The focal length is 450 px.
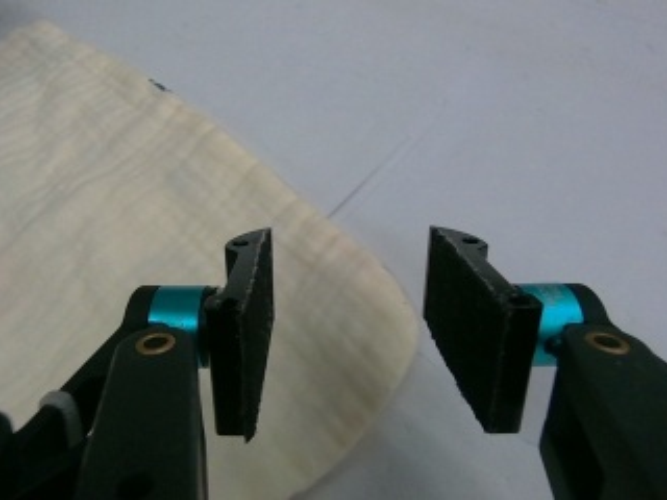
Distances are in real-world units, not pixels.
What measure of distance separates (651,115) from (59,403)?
0.205 metres

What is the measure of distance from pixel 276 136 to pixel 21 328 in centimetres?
12.0

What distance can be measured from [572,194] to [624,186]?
0.017m

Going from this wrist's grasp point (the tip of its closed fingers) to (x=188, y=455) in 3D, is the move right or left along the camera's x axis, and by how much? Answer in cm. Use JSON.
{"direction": "left", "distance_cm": 1.7}

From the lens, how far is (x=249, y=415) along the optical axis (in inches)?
2.93

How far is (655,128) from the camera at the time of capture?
17.1cm

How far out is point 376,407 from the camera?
12.9cm

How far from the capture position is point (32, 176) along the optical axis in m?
0.193

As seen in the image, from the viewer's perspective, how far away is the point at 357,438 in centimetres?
12.5

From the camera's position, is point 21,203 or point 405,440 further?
point 21,203

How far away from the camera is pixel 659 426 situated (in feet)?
0.177

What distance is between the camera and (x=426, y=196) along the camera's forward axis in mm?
165

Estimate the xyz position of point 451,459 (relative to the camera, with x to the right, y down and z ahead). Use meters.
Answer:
(0.031, 0.055, 0.121)

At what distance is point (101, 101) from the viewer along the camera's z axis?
215 millimetres

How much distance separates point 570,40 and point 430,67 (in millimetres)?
60

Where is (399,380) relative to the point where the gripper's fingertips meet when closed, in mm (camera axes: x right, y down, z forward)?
(17, 31, 20)

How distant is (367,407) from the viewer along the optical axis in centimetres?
12.9

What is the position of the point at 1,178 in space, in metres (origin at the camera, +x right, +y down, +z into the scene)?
(-0.151, -0.033, 0.195)

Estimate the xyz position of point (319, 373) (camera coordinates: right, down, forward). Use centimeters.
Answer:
(-0.4, 3.7, 13.5)

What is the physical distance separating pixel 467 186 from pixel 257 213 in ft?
0.253

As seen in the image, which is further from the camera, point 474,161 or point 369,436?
point 474,161

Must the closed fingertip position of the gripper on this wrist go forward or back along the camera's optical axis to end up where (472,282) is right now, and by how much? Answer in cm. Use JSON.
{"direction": "back", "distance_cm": 3.0}

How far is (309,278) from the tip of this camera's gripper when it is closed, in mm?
41

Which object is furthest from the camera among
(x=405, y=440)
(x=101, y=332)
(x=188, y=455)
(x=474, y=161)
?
(x=474, y=161)

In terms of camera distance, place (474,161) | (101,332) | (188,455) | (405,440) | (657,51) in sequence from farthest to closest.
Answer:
(657,51) → (474,161) → (101,332) → (405,440) → (188,455)

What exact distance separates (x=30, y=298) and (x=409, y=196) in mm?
144

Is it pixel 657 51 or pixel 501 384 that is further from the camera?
pixel 657 51
